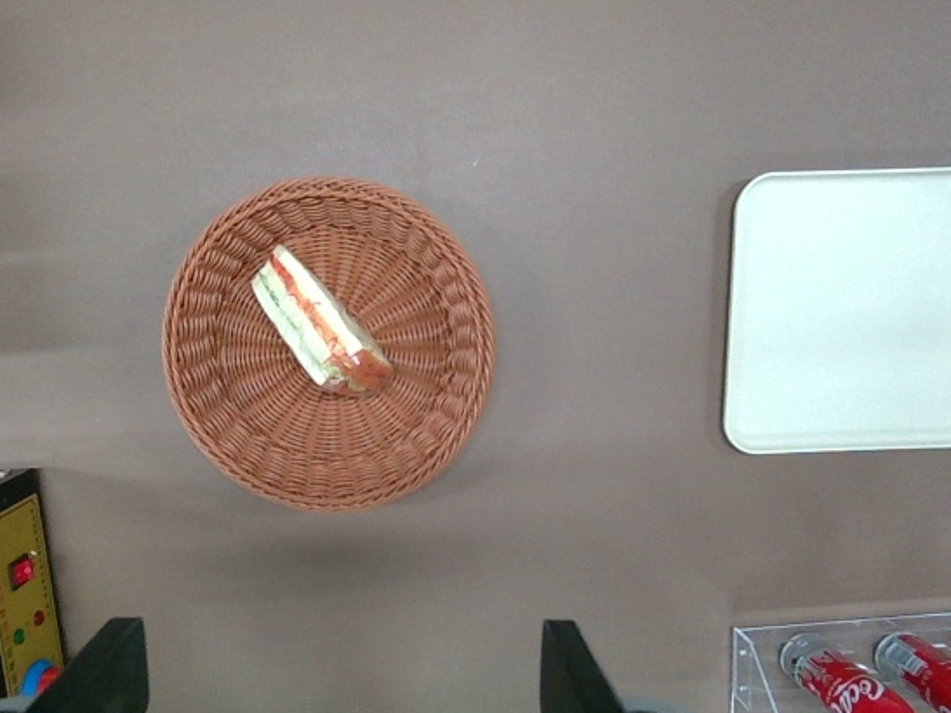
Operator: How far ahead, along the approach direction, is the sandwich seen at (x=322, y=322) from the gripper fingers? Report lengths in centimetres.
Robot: 39.0 cm.
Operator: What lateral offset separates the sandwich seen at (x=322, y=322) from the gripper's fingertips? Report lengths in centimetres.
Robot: 4.7 cm to the left.
